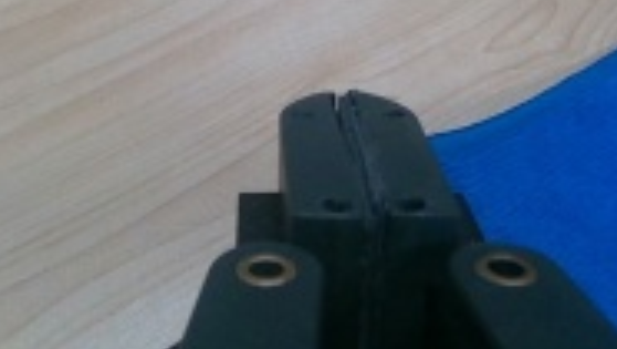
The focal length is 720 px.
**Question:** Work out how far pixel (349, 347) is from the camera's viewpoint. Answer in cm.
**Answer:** 8.4 cm.

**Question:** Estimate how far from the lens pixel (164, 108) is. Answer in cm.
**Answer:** 21.6 cm.

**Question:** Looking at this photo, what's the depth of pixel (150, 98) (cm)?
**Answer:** 21.7 cm.

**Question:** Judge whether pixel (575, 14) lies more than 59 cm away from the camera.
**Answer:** No.

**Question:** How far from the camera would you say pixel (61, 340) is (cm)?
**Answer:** 18.1 cm.

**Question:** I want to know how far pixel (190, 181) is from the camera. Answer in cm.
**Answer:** 20.5 cm.

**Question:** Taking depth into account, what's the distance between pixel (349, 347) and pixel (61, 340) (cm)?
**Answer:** 12.0 cm.

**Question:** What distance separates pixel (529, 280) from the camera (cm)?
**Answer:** 7.4 cm.

